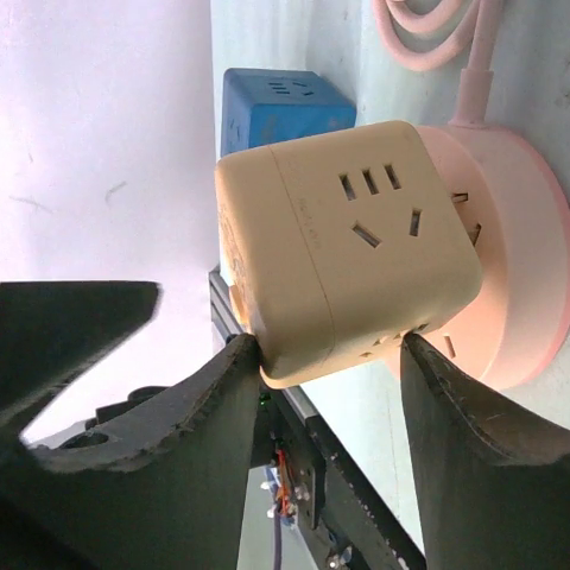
Q: distance left right from fingers to the socket seen at (354,264) in cm? Number only. Positive means right.
A: +0.6
Q: What is the depth value of the socket seen at (354,264) in cm? Number only.
A: 12.3
